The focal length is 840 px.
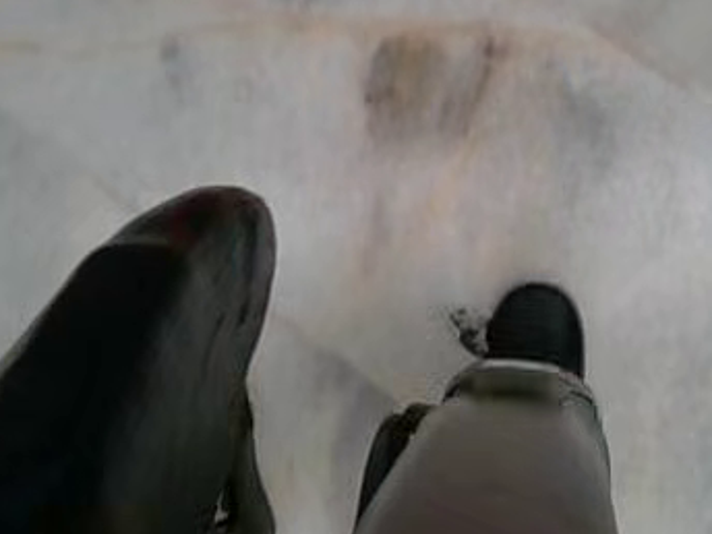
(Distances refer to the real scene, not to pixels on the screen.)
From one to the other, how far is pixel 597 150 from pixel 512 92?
7.9cm

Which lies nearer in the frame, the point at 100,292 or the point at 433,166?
the point at 100,292

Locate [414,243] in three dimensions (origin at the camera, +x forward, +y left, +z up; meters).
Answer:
(0.658, -0.047, 0.019)

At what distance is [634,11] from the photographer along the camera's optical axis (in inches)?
24.05

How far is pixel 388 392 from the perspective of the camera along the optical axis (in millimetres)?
666

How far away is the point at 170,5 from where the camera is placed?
0.692 metres

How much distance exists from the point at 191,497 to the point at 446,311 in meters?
0.581

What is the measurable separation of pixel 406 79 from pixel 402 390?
0.800 feet

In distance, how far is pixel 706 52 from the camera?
0.601 m

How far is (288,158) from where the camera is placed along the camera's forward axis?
678mm

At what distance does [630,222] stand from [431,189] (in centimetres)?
15.4

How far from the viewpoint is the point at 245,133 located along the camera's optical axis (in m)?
0.684

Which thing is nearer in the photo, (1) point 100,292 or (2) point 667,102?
(1) point 100,292

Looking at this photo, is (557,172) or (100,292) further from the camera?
(557,172)

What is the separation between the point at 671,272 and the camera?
614mm

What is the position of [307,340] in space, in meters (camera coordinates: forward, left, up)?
(0.679, 0.037, -0.057)

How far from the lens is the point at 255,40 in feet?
2.227

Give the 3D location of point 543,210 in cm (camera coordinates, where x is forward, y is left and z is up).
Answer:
(63.4, -14.4, 4.4)

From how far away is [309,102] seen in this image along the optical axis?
67.2cm

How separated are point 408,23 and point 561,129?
0.147 meters

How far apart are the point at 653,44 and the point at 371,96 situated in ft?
0.726
